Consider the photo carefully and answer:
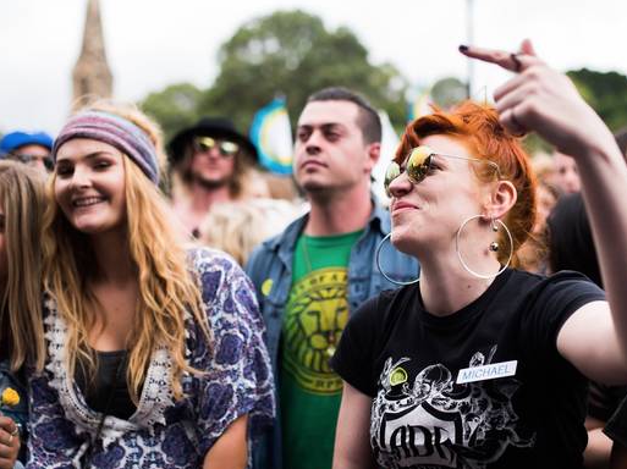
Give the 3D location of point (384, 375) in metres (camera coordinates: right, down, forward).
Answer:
(0.19, 0.38, 2.16)

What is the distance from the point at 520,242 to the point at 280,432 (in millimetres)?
1481

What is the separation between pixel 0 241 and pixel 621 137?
11.7 ft

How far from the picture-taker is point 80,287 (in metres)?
2.98

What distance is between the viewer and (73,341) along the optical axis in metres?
2.79

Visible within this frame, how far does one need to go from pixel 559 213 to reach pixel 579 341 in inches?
80.6

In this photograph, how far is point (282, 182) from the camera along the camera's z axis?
8.86m

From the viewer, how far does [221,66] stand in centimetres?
5403

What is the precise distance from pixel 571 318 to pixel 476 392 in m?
0.32

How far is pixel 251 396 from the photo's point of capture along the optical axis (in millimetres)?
2714

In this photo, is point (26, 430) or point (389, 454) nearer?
point (389, 454)

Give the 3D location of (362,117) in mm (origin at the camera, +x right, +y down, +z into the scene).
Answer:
(238, -566, 3950)

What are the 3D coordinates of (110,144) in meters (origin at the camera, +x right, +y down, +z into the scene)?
(-0.72, -0.32, 2.94)

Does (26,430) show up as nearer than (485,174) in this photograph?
No

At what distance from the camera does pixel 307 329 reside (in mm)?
3499

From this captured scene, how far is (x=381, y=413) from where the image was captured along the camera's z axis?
210 centimetres

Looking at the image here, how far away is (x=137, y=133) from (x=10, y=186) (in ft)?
1.69

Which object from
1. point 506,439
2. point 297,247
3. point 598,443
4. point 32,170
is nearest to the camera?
point 506,439

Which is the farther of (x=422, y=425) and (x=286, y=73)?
(x=286, y=73)

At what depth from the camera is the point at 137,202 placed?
2.94 meters

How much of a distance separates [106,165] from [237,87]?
5104cm

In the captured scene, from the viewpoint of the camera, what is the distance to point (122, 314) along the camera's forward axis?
9.49ft

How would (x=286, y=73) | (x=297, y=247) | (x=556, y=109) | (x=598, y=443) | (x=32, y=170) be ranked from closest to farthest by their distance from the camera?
(x=556, y=109), (x=598, y=443), (x=32, y=170), (x=297, y=247), (x=286, y=73)
